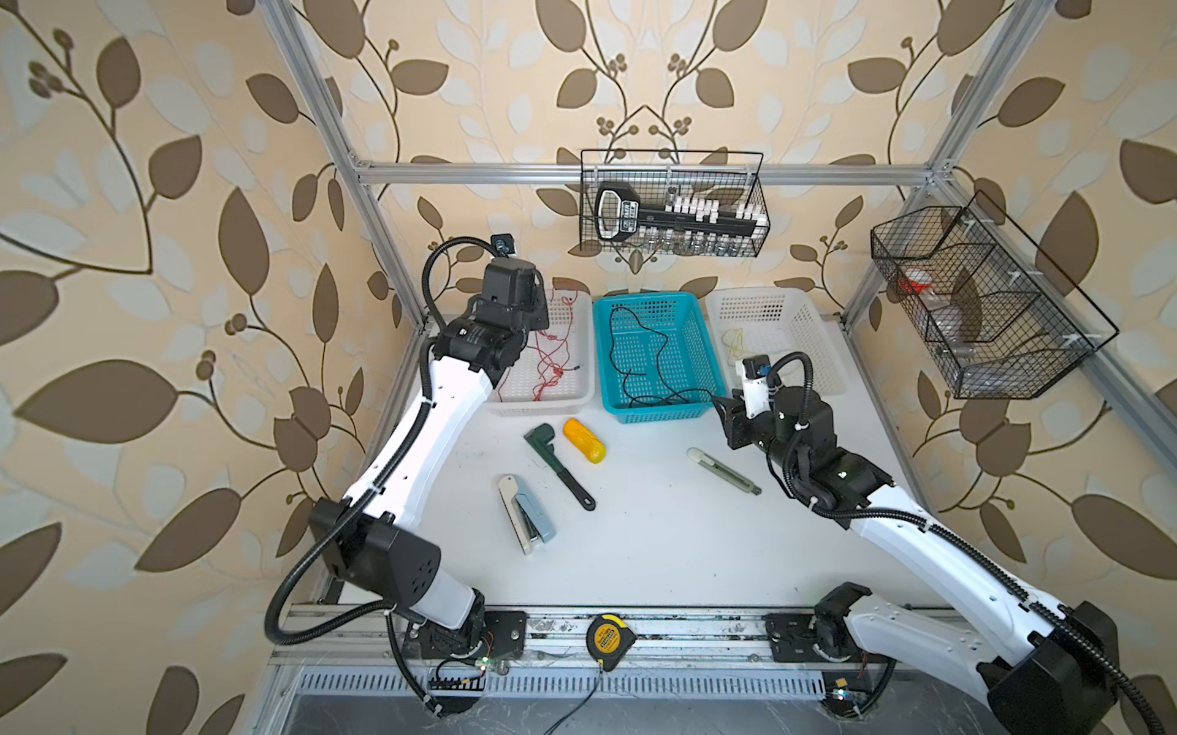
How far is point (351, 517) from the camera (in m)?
0.406
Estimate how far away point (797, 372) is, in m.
1.094
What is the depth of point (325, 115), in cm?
83.6
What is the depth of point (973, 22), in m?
0.747
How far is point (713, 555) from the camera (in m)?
0.843
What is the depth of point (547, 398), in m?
1.054
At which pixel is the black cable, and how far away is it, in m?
(694, 390), 1.064 m
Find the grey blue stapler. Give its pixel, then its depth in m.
(531, 519), 0.854 m
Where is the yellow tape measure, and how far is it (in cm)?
(608, 638), 72.0 cm
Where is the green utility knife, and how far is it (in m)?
(694, 453), 0.964 m
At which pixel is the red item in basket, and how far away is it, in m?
(911, 285), 0.820 m
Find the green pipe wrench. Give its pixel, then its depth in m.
(589, 503), 0.898 m
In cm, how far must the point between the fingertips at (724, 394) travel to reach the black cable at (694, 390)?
28.4
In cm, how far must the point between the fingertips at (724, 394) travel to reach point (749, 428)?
11.5
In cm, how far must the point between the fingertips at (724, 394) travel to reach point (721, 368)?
22.5
